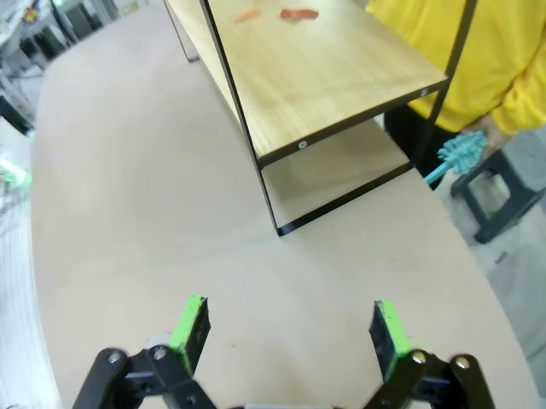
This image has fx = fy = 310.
What is the distance between the camera and the surface at [117, 319]?
=> That's 383 mm.
What distance separates the surface at [128, 312] from the camera?
=> Depth: 382 mm.
How far is the surface at [505, 348] from where the picture was taken?
=> The camera is 235 mm from the surface at [505, 348].
Identify the one closer to the camera: the surface at [389, 228] or the surface at [222, 230].
=> The surface at [389, 228] is closer to the camera.
If I'm looking through this camera, how far away is the surface at [420, 305]?
=> Maybe 287 mm.
How far from the camera would you say the surface at [485, 92] is?
=> Maybe 391 mm.
